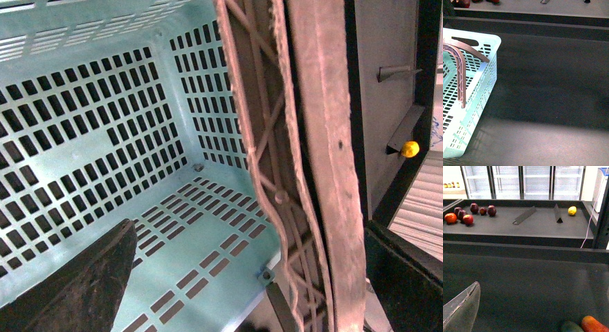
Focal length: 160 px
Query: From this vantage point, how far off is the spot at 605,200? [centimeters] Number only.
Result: 68.7
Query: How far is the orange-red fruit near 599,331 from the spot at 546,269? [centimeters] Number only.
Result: 36.3
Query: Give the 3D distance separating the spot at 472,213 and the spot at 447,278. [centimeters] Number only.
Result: 82.9
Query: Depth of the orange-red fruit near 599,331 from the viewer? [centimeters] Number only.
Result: 43.7
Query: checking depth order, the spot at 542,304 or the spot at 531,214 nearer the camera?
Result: spot at 542,304
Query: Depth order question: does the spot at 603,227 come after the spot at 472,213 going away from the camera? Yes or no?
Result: no
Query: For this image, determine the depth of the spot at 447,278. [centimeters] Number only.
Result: 71.0
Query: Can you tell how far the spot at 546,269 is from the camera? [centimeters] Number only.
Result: 74.9
